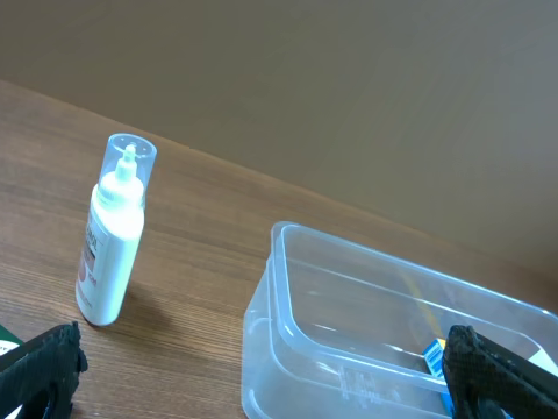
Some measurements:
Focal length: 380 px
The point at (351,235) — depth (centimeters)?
58 cm

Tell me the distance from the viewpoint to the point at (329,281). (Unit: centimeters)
34 cm

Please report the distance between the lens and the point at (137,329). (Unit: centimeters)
29 cm

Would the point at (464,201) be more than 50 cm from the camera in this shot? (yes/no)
yes

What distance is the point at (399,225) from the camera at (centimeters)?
70 cm

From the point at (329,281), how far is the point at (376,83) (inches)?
14 in

